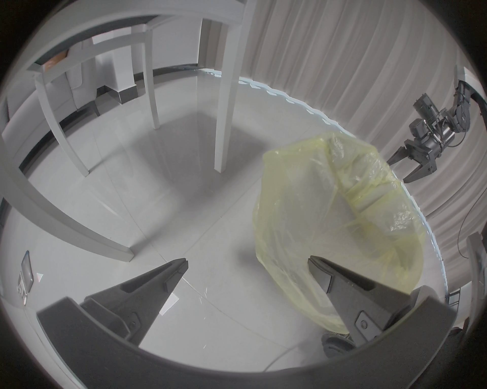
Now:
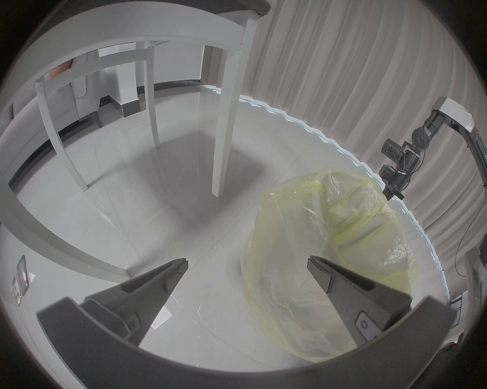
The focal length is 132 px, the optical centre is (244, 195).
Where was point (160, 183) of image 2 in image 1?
[162, 162]
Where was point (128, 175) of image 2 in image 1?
[129, 157]
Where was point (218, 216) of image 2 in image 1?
[221, 190]
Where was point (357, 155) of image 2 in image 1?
[360, 137]
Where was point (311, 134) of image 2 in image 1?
[313, 115]
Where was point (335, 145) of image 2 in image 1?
[337, 126]
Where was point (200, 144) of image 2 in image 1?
[200, 124]
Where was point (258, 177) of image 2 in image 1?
[260, 154]
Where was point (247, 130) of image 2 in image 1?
[248, 110]
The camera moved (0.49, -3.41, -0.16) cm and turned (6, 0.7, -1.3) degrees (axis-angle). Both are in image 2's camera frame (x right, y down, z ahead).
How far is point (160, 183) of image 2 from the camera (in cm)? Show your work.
Match in image 1: (162, 162)
Lens distortion: too large to triangulate
Depth ≈ 37.9 cm
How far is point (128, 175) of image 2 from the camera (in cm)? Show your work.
Match in image 1: (129, 157)
Lens distortion: too large to triangulate
Depth ≈ 36.4 cm
